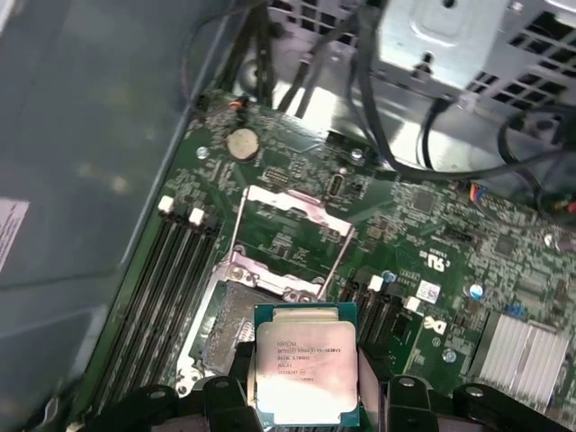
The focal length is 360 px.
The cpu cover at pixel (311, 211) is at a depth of 23.0 centimetres.
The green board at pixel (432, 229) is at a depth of 22.9 centimetres.
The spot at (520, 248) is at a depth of 22.7 centimetres.
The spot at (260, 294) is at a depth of 22.4 centimetres.
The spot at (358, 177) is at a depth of 23.2 centimetres.
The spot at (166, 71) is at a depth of 18.8 centimetres.
